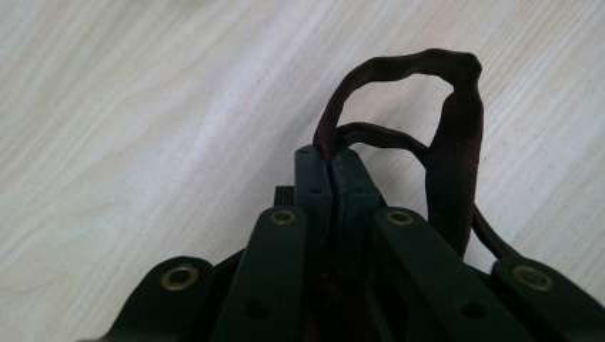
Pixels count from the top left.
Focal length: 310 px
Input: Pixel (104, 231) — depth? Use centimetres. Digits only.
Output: 12.9
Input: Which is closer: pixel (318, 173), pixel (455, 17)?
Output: pixel (318, 173)
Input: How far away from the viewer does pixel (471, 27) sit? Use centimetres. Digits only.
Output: 12.9
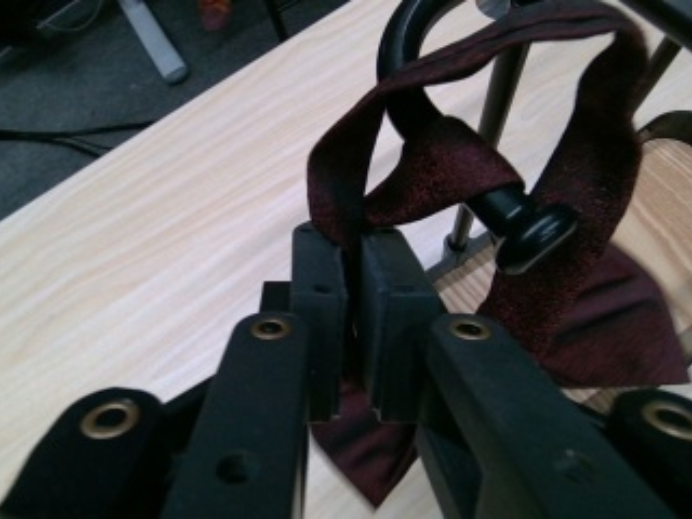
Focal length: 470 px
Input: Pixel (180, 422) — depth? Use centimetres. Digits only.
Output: 6.5
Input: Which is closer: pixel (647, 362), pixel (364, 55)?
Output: pixel (647, 362)
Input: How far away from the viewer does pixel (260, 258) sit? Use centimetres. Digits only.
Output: 28.6
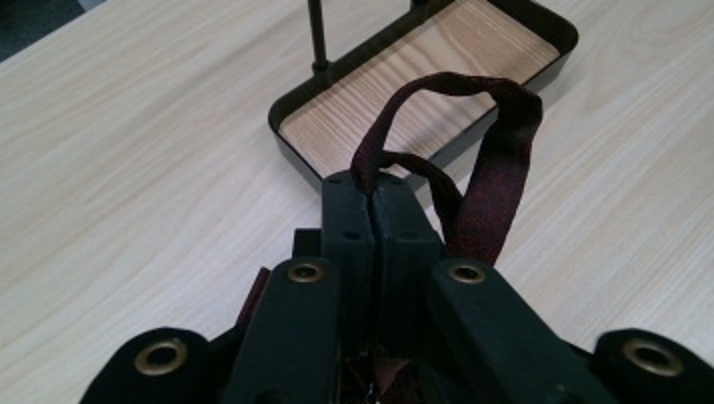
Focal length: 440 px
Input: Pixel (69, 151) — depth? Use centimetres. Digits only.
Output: 30.7
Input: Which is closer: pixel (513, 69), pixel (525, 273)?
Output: pixel (525, 273)
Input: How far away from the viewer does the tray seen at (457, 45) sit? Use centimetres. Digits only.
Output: 31.9
